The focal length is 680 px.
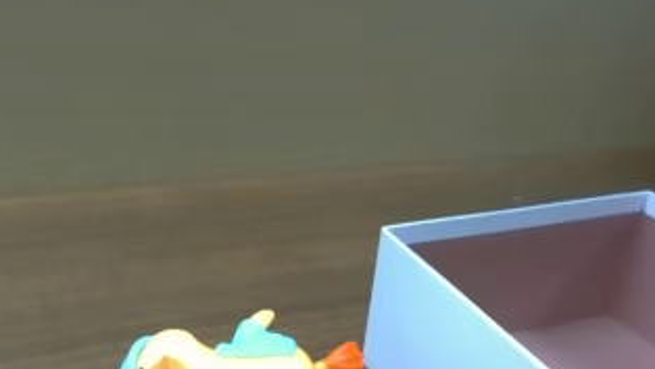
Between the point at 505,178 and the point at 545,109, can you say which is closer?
the point at 505,178

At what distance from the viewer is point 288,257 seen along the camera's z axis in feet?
1.692

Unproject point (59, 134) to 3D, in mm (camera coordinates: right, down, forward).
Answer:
(-234, -45, 573)

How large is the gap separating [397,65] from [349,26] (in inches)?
2.57

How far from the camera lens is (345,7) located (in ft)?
2.064

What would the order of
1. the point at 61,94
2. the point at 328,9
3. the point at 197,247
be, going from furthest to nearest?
the point at 328,9 > the point at 61,94 > the point at 197,247

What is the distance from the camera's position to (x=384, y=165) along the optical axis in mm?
710

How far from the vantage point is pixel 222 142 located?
635 millimetres

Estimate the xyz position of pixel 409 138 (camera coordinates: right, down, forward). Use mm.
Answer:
(80, -45, 710)

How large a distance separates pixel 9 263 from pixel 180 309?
14.2 cm

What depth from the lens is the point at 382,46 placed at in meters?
0.658

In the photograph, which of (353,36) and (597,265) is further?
(353,36)

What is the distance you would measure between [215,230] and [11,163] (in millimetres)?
195

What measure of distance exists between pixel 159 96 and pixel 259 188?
124 mm

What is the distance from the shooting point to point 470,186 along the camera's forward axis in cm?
68.0

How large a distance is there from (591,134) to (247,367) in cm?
59.3

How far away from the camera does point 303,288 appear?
1.562 feet

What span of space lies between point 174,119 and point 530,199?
0.339m

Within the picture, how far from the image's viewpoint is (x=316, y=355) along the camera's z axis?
40.8cm

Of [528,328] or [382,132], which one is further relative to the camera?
[382,132]

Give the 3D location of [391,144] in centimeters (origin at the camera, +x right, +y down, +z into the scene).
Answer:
(6.1, -3.9, 70.6)

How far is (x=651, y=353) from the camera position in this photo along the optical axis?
444mm

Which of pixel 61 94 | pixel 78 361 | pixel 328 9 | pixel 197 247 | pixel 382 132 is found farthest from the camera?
pixel 382 132
